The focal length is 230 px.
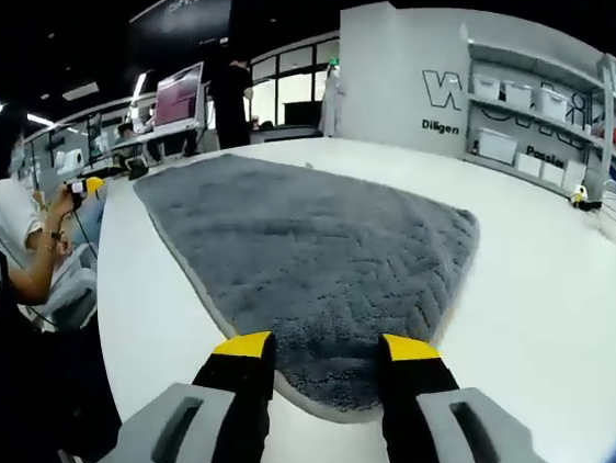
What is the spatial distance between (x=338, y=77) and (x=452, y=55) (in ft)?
4.925

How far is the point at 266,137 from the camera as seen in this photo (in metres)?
2.482

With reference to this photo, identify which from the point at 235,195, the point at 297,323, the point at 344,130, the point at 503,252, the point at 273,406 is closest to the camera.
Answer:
the point at 273,406

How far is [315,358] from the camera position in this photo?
112mm

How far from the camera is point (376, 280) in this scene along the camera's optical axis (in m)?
0.164

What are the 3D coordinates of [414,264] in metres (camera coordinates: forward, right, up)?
(0.177, 0.088, -0.028)

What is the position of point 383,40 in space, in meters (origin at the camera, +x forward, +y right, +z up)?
(2.050, 0.890, 2.406)

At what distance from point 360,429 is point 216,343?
9.4cm

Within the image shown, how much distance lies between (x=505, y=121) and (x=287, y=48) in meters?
4.150

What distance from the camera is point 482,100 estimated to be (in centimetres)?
135.4

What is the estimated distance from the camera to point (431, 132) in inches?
89.09

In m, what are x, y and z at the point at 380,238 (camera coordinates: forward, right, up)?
(0.219, 0.071, -0.007)

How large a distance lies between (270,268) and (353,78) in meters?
3.136

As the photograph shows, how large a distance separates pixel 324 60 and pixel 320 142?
348.6cm

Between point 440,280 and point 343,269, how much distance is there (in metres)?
0.078

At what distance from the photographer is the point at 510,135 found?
1.592 m

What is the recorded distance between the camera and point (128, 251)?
21.0cm

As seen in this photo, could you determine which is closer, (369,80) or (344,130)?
(369,80)

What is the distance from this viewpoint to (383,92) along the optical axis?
7.874ft

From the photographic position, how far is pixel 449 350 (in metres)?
0.108

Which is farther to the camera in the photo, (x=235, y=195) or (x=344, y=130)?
(x=344, y=130)

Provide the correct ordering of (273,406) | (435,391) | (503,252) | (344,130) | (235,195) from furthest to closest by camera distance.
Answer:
(344,130) > (235,195) > (503,252) > (273,406) > (435,391)

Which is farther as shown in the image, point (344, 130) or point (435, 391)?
point (344, 130)
